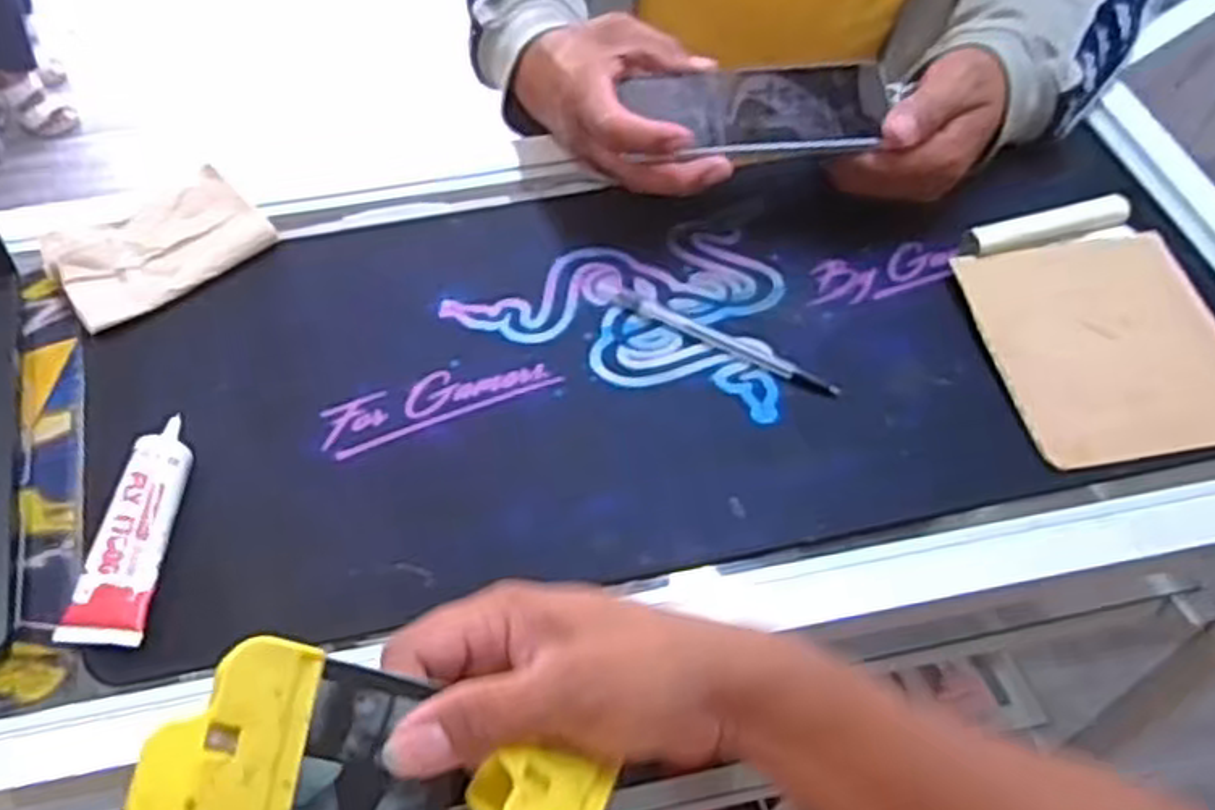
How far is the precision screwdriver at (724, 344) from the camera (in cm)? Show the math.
Edges: (614, 293), (838, 394)
Real size across the view ~ 14.7 cm
Size in the image = sqrt((838 - 614)**2 + (394 - 293)**2) = 246 px
Focal length ~ 1030 px
Depth = focal length * real size / size in the image = 1030 * 14.7 / 246 = 61.5 cm
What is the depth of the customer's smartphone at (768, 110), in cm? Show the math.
Edges: (624, 106), (887, 101)
Real size across the view ~ 16.1 cm
Size in the image = sqrt((887 - 624)**2 + (106 - 101)**2) = 263 px
Depth = focal length * real size / size in the image = 1030 * 16.1 / 263 = 63.1 cm
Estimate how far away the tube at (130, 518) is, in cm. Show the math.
Edges: (180, 417), (82, 647)
Real size across the view ~ 12.9 cm
Size in the image = sqrt((180 - 82)**2 + (647 - 417)**2) = 250 px
Depth = focal length * real size / size in the image = 1030 * 12.9 / 250 = 53.1 cm
